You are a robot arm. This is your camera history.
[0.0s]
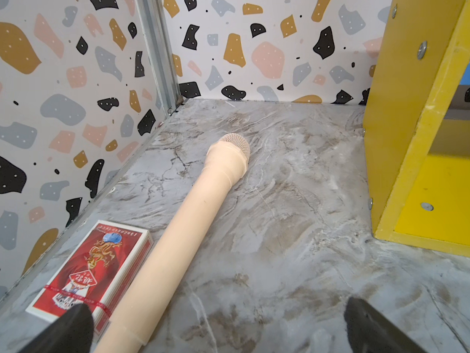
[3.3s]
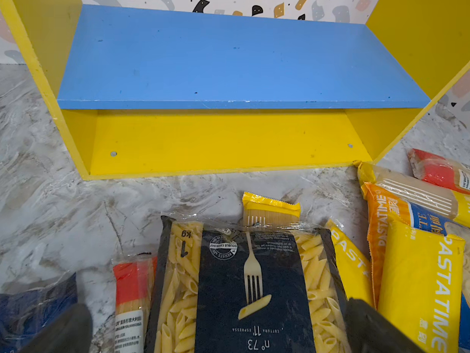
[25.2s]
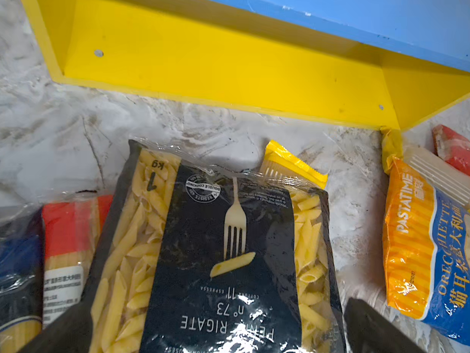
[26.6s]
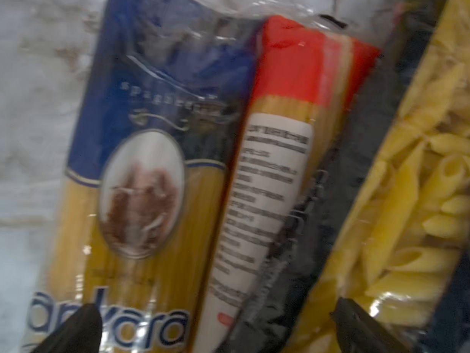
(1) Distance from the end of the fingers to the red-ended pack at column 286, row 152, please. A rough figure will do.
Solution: Estimated at 0.08 m.
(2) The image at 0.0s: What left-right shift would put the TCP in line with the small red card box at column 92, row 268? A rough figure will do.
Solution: Roughly 0.10 m to the left for the small red card box at column 92, row 268.
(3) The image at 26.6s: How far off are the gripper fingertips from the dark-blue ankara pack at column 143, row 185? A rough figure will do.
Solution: Around 0.06 m to the dark-blue ankara pack at column 143, row 185.
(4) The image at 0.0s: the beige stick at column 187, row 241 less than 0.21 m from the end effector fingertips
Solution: Yes.
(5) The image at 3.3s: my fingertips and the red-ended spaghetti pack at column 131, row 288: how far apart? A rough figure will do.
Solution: Estimated at 0.20 m.
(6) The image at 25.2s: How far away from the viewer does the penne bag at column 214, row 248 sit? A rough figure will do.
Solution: Estimated at 0.20 m.
